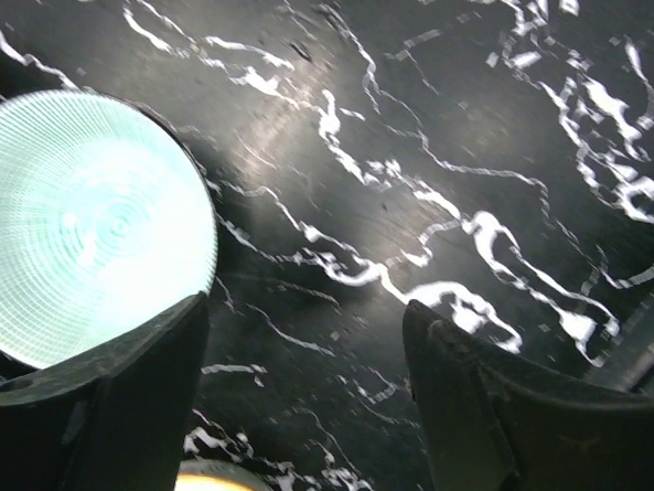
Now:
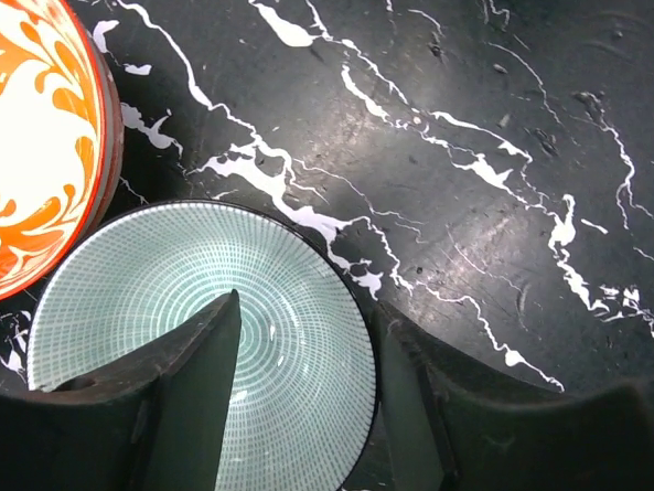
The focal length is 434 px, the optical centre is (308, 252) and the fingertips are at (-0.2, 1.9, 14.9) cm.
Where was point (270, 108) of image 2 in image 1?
[73, 54]
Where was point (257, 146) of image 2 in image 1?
[67, 87]
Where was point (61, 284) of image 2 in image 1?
out of view
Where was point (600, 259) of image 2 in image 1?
[362, 140]
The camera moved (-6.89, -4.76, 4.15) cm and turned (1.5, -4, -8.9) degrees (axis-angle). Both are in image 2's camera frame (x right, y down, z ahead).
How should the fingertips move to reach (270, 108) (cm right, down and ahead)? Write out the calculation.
Match in image 1: (73, 54)
Lens distortion: small
Without the rotation = (73, 54) rotated by (-1.5, 4, 8.9) degrees = (144, 43)
Disparity in x = 144 − 270 = -126 px
Pixels from centre = 144 − 308 = -164 px
Depth = (focal length × move right − pixels from centre × move ahead) ÷ disparity = (434 × (-6.89) − (-164) × 4.15) ÷ (-126) = (-2990.26 − (-680.6)) ÷ (-126) = -2309.66 ÷ (-126) = 18.3 cm
Right of the camera = (x − centre x) × depth ÷ focal length = (270 − 308) × 18.3 ÷ 434 = -1.6 cm
Down from the camera = (y − centre y) × depth ÷ focal length = (108 − 252) × 18.3 ÷ 434 = -6.1 cm
Offset = (right, down, depth) − fingertips = (-1.6, -6.1, 18.3) − (-0.2, 1.9, 14.9) = (-1.4, -8.0, 3.4) cm
Between the fingers? no
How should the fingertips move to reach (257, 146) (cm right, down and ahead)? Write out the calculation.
Match in image 1: (67, 87)
Lens distortion: small
Without the rotation = (67, 87) rotated by (-1.5, 4, 8.9) degrees = (133, 74)
Disparity in x = 133 − 257 = -124 px
Pixels from centre = 133 − 308 = -175 px
Depth = (focal length × move right − pixels from centre × move ahead) ÷ disparity = (434 × (-6.89) − (-175) × 4.15) ÷ (-124) = (-2990.26 − (-726.25)) ÷ (-124) = -2264.01 ÷ (-124) = 18.3 cm
Right of the camera = (x − centre x) × depth ÷ focal length = (257 − 308) × 18.3 ÷ 434 = -2.2 cm
Down from the camera = (y − centre y) × depth ÷ focal length = (146 − 252) × 18.3 ÷ 434 = -4.5 cm
Offset = (right, down, depth) − fingertips = (-2.2, -4.5, 18.3) − (-0.2, 1.9, 14.9) = (-2.0, -6.4, 3.4) cm
Between the fingers? no
